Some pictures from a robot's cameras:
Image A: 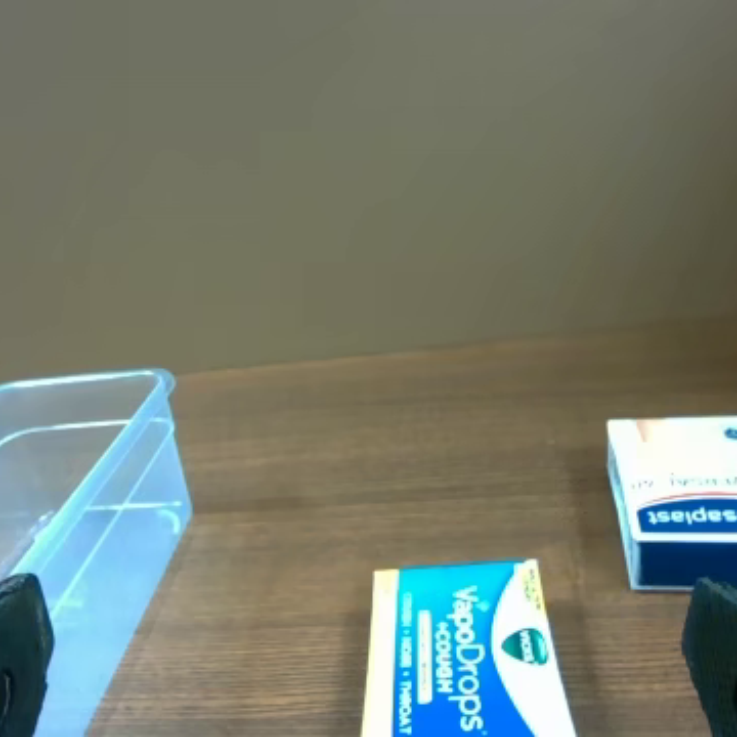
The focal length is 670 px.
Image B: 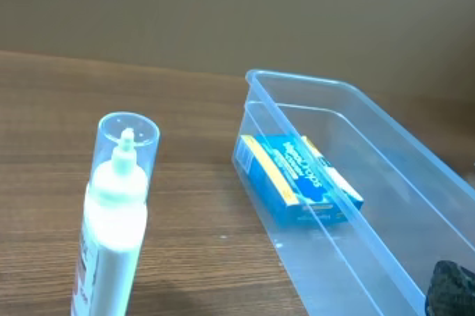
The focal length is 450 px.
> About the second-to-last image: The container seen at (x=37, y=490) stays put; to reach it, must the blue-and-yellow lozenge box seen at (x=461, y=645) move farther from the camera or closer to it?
Farther.
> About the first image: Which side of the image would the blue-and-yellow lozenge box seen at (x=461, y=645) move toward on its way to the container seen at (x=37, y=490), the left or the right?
Left.
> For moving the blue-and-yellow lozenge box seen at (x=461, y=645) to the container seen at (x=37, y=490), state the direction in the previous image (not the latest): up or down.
Up.
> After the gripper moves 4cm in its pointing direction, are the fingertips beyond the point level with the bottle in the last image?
No.
